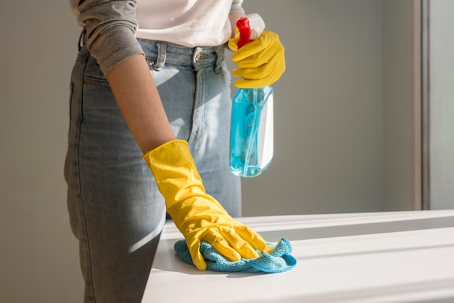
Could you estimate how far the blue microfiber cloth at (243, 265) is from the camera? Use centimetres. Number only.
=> 119.6
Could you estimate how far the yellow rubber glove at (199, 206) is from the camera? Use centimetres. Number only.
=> 133.2
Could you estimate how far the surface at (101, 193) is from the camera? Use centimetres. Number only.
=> 147.4
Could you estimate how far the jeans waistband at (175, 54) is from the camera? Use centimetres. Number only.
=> 155.4
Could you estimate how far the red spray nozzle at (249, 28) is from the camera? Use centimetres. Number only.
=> 157.0
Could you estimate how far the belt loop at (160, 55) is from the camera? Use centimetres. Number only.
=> 153.0
